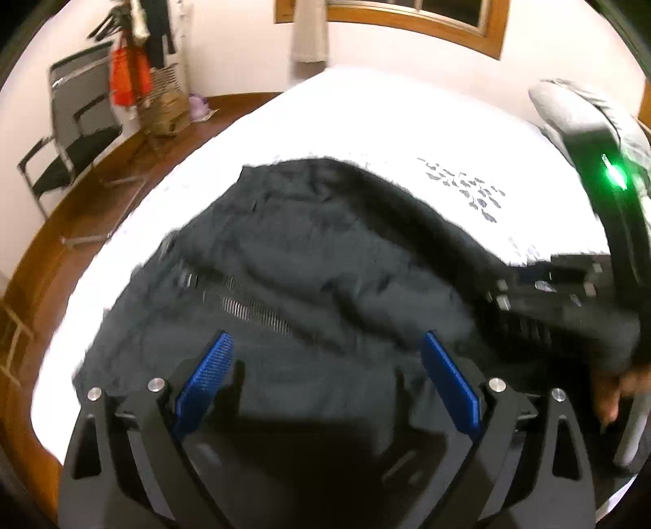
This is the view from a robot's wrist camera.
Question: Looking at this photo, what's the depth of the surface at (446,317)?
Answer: Its depth is about 178 millimetres.

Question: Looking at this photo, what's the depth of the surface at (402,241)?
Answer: Its depth is about 217 millimetres.

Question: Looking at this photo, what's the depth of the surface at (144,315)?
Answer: Its depth is about 165 millimetres.

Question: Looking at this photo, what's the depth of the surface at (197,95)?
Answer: Its depth is about 1601 millimetres.

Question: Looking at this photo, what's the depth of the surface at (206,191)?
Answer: Its depth is about 285 millimetres.

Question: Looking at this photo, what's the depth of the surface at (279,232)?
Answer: Its depth is about 223 millimetres.

